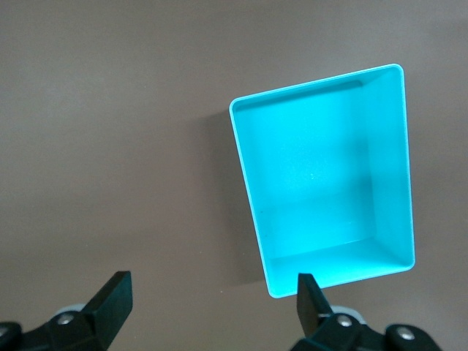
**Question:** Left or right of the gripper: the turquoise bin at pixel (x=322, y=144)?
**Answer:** Right

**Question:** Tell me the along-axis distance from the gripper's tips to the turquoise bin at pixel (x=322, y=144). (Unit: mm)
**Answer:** 344 millimetres

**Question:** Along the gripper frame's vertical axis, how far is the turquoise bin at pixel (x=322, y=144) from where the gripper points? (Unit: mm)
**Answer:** Up: 77 millimetres

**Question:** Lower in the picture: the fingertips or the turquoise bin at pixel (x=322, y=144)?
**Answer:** The fingertips

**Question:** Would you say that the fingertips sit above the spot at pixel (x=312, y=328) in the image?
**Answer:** Yes

